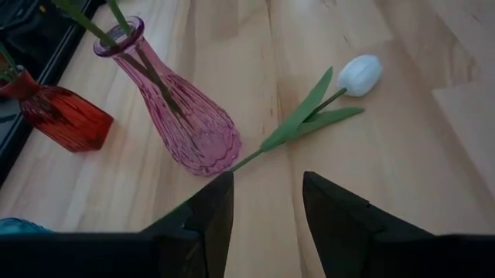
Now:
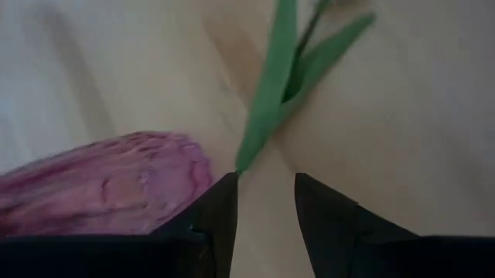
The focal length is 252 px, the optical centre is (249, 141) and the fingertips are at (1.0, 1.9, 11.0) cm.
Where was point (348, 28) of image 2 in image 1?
[348, 109]
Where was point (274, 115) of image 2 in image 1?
[295, 129]
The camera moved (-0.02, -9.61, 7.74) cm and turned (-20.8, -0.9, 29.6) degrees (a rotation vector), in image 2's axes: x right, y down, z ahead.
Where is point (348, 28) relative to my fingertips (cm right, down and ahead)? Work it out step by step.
Same point in image 1: (348, 109)
Lens distortion: small
Without the rotation = (348, 109) rotated by (20.8, 0.9, -29.6) degrees = (309, -47)
Disparity in y = -47 − 28 = -75 px
Pixels from centre = -47 − 141 = -188 px
Depth = (focal length × move down − pixels from centre × move ahead) / disparity = (252 × (-9.61) − (-188) × 7.74) / (-75) = (-2421.72 − (-1455.12)) / (-75) = -966.6 / (-75) = 12.9 cm
Right of the camera = (x − centre x) × depth / focal length = (348 − 249) × 12.9 / 252 = 5.1 cm
Down from the camera = (y − centre y) × depth / focal length = (28 − 141) × 12.9 / 252 = -5.8 cm
Offset = (right, down, depth) − fingertips = (5.1, -5.8, 12.9) − (1.0, 1.9, 11.0) = (4.1, -7.7, 1.9) cm
Between the fingers? no
